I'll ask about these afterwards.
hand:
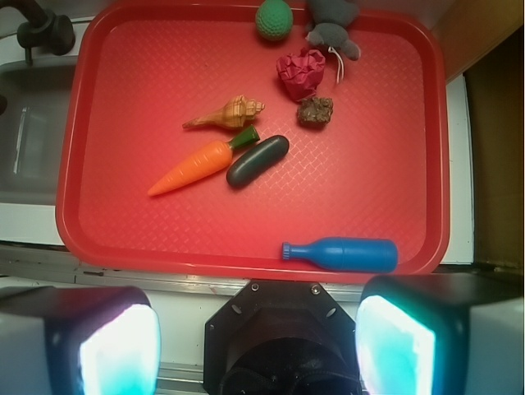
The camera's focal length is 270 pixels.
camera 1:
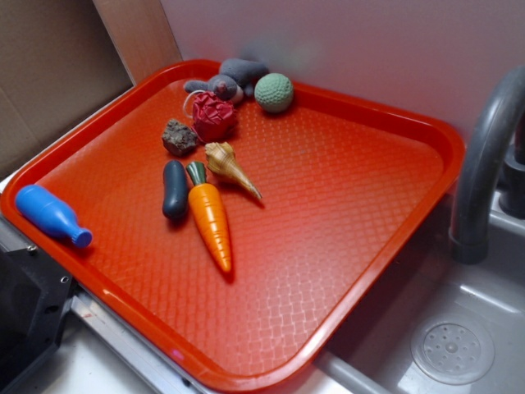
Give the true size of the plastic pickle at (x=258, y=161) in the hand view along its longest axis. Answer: 7.3 centimeters
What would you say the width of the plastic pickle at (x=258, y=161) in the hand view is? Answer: 2.7 centimeters
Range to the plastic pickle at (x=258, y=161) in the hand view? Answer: 26.9 centimeters
